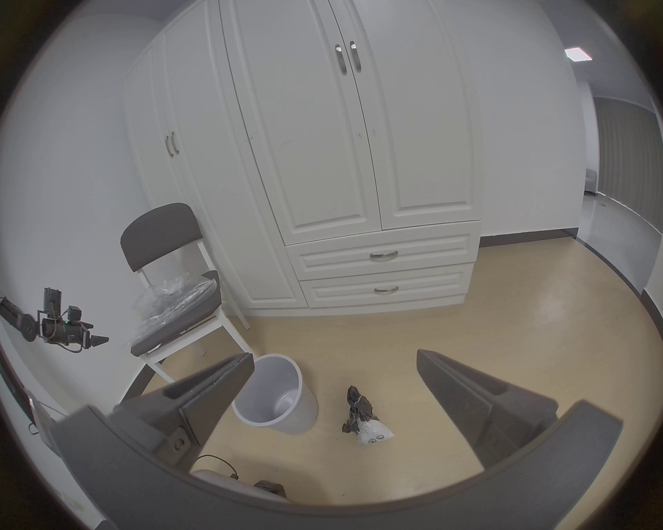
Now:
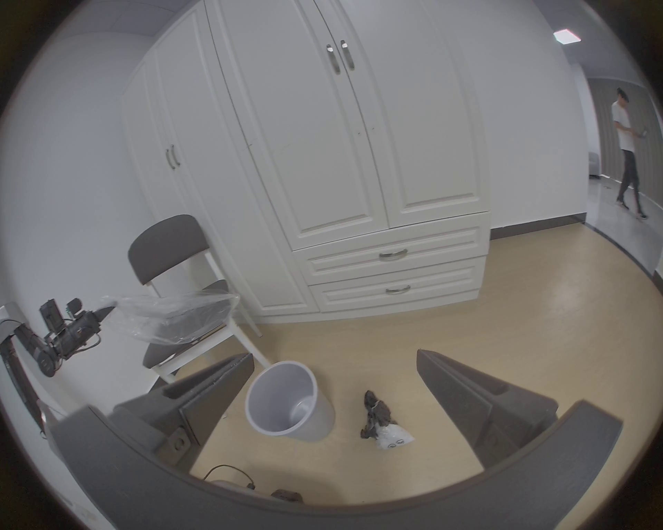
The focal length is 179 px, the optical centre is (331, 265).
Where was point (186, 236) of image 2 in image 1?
[180, 225]
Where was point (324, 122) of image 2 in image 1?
[326, 121]
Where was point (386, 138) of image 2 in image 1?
[385, 142]
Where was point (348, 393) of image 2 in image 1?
[333, 388]
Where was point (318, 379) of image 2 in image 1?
[303, 373]
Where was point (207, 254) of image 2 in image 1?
[200, 244]
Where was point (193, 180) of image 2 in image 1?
[190, 168]
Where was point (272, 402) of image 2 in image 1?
[258, 394]
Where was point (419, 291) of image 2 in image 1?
[407, 293]
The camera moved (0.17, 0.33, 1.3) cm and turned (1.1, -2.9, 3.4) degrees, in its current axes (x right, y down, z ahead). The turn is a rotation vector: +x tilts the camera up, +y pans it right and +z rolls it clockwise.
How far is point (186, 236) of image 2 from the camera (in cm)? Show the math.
Match in image 1: (180, 225)
Lens distortion: too large to triangulate
Depth by eye ≈ 65.3 cm
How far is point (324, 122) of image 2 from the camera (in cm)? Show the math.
Match in image 1: (326, 121)
Lens distortion: too large to triangulate
Depth by eye ≈ 46.9 cm
